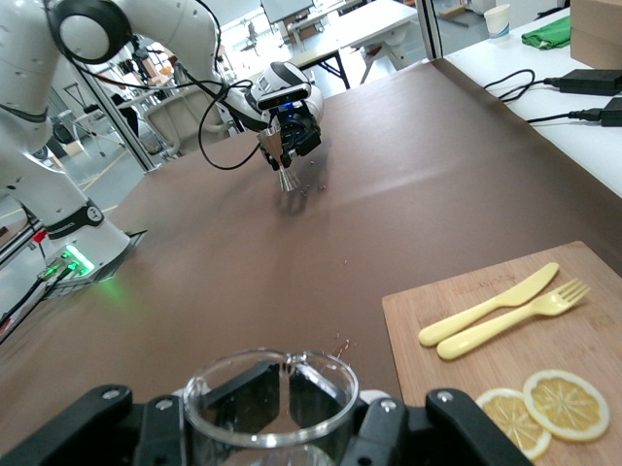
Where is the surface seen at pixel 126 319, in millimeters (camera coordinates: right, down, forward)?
(-345, 158, 691)

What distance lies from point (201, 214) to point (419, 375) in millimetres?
731

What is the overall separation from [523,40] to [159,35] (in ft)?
3.18

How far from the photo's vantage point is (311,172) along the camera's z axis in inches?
35.42

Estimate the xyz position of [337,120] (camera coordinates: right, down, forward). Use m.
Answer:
(0.072, -0.339, 1.120)

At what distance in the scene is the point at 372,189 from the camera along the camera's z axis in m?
0.72

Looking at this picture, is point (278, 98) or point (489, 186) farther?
point (278, 98)

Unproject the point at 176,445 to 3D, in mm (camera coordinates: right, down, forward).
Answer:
(-33, 50, 89)

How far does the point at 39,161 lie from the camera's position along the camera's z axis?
785 mm

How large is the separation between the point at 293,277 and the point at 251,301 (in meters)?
0.08

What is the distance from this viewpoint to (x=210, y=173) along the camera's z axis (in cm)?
119.4

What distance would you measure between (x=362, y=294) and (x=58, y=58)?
0.73m

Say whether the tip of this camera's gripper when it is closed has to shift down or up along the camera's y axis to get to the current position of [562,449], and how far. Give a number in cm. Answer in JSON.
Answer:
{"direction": "down", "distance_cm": 10.2}

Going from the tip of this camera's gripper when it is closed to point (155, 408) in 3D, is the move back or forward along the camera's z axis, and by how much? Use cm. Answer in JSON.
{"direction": "back", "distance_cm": 5.5}

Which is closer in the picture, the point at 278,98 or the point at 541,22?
the point at 278,98

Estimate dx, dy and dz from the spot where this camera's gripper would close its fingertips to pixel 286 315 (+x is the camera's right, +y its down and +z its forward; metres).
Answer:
(-0.028, 0.056, 0.376)

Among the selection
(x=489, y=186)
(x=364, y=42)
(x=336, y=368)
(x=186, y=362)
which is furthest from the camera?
(x=364, y=42)

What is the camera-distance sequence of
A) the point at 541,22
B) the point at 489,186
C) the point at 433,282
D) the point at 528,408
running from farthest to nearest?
1. the point at 541,22
2. the point at 489,186
3. the point at 433,282
4. the point at 528,408

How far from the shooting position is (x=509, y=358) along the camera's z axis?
34.7 centimetres

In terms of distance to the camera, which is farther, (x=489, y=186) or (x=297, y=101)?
(x=297, y=101)

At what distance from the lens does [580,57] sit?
0.82 m

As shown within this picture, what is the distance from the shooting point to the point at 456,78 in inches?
40.55

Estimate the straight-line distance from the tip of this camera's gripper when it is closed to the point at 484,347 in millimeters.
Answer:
275

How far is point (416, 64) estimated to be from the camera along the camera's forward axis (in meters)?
1.28

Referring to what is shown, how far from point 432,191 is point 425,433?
583 millimetres

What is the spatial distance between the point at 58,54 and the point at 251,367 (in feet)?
2.73

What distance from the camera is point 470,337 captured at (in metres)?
0.37
